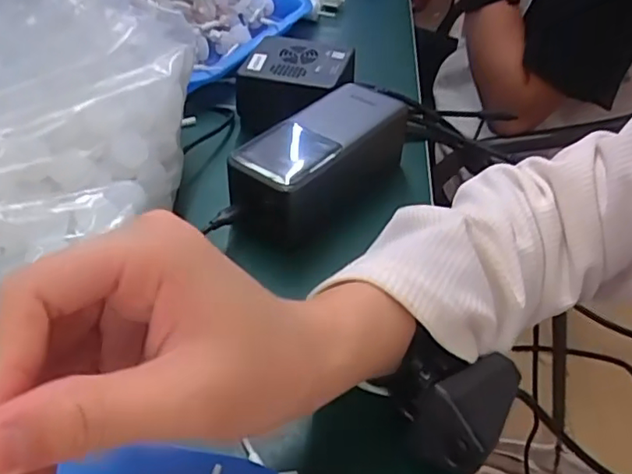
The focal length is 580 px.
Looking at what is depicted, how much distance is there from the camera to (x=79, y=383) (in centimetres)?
14.5

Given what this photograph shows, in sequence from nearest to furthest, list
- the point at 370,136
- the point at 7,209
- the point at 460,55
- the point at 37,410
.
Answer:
the point at 37,410
the point at 7,209
the point at 370,136
the point at 460,55

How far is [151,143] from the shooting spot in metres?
0.332

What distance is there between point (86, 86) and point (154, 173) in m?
0.065

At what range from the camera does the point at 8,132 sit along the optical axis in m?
0.276

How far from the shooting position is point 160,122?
0.342 meters

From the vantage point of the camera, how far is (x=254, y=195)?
1.118 ft

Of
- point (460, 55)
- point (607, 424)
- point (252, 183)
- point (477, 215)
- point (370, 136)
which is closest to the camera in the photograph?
point (477, 215)

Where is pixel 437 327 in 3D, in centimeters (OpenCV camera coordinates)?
(4.9, 3.6, 23.5)

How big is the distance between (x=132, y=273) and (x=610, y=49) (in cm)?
62.8

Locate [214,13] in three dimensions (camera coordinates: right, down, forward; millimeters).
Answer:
(-96, -211, 549)

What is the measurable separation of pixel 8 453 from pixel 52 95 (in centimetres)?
25.7

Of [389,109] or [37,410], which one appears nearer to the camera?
[37,410]

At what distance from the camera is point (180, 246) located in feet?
0.555

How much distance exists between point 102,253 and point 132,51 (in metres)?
0.253

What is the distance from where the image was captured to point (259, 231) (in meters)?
0.354

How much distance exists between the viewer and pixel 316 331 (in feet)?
0.656

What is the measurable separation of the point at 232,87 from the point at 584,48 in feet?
1.282

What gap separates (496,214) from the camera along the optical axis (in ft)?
0.988

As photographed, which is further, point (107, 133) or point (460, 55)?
point (460, 55)

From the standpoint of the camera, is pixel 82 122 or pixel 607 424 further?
pixel 607 424

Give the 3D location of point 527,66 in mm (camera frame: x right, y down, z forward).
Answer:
(230, -185, 642)
